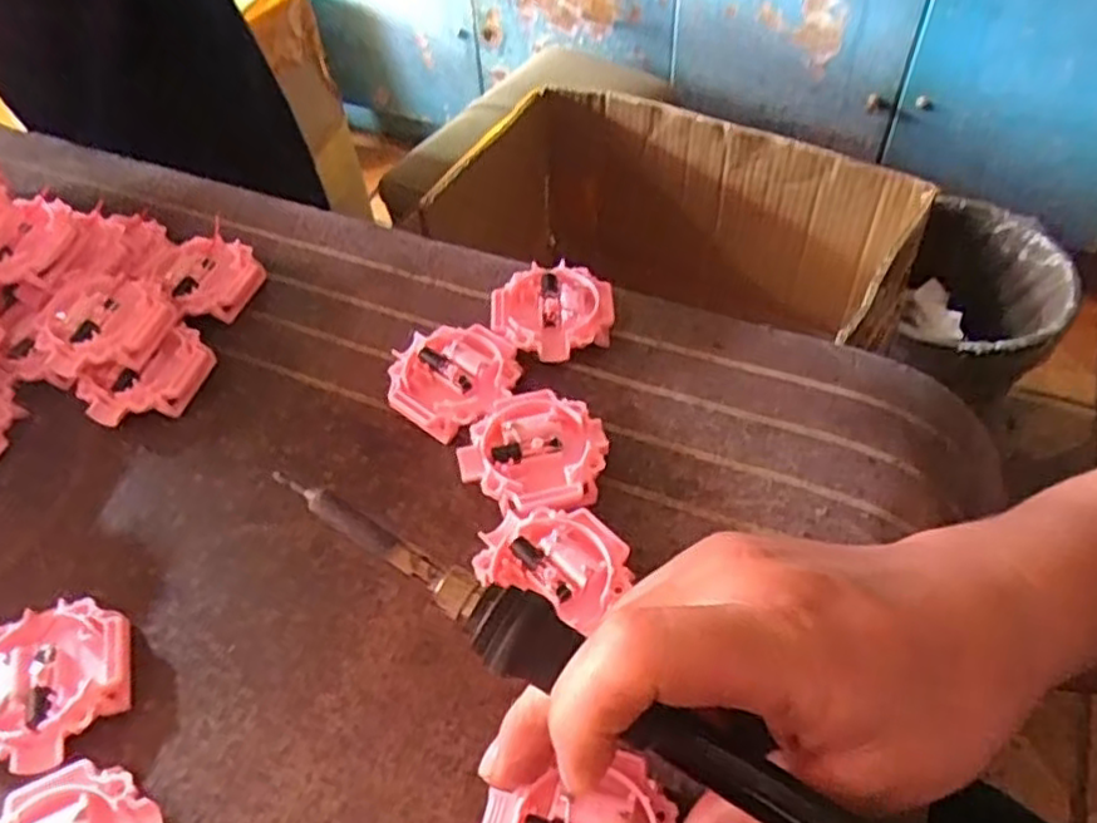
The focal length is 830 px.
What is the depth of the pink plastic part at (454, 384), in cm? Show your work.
Edges: (407, 420), (497, 333)
Physical span ≈ 5.2 cm
Span in the image = √((497 - 407)² + (420 - 333)²) = 125 px
Depth = focal length · physical span / span in the image = 830 · 5.2 / 125 = 34.5 cm
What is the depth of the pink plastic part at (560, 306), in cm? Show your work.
Edges: (490, 312), (615, 312)
Physical span ≈ 5.5 cm
Span in the image = 615 - 490 = 125 px
Depth = focal length · physical span / span in the image = 830 · 5.5 / 125 = 36.5 cm
